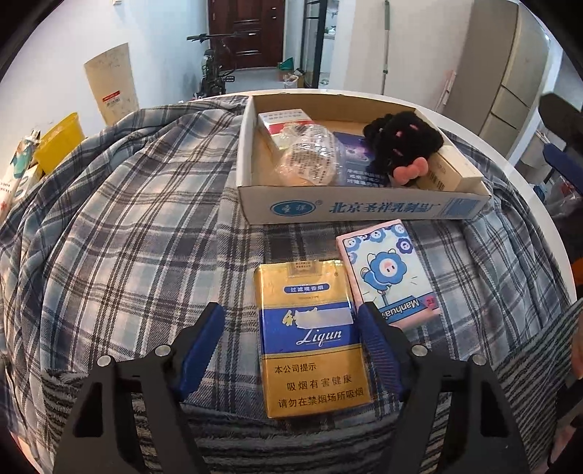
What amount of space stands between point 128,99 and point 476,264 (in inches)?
20.24

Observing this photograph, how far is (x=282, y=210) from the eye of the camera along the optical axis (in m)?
0.157

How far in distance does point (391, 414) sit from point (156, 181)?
0.288 m

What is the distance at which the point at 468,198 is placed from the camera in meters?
0.155

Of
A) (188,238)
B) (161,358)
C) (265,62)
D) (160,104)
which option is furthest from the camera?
(265,62)

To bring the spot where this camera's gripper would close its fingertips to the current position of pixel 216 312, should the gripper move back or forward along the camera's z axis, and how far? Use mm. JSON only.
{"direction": "back", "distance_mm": 42}

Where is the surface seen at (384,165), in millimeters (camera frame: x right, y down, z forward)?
(83, -72, 178)

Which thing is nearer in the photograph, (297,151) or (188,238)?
(297,151)

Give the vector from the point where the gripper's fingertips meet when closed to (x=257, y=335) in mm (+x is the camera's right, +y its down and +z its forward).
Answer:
(-20, 18, -6)

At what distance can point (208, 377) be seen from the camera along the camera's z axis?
111mm

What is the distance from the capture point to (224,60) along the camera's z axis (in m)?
2.645

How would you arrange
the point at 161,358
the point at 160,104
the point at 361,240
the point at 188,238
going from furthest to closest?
1. the point at 160,104
2. the point at 188,238
3. the point at 361,240
4. the point at 161,358

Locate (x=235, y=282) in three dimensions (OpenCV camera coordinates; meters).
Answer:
(-0.037, 0.024, 0.144)

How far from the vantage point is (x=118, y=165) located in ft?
0.617

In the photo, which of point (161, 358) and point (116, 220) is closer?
point (161, 358)

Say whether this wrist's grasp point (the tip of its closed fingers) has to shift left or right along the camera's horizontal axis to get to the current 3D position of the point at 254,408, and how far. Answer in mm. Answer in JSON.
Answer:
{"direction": "left", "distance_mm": 20}

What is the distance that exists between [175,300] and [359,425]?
14.3cm

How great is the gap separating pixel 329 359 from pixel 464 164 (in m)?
0.204

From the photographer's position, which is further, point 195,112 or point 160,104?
point 160,104

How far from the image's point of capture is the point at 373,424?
3.77 inches

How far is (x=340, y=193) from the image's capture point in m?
0.146

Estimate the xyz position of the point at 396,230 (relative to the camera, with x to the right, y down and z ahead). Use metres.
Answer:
(0.075, -0.011, 0.146)

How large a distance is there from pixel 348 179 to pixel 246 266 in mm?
104

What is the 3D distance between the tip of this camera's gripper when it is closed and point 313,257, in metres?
0.043

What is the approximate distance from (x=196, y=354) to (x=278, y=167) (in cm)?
12.5

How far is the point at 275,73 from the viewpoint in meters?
2.697

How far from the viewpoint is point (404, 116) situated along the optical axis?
15.7cm
